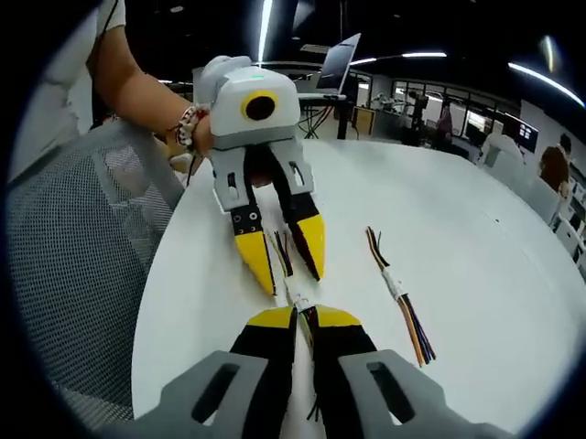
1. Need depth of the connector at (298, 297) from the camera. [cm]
14.7 centimetres.
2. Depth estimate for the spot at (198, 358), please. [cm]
9.9 centimetres.
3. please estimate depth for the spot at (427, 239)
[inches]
8.2 inches.
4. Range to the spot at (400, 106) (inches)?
155.6 inches.
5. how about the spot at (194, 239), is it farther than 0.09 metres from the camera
Yes.
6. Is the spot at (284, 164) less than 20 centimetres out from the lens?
Yes.
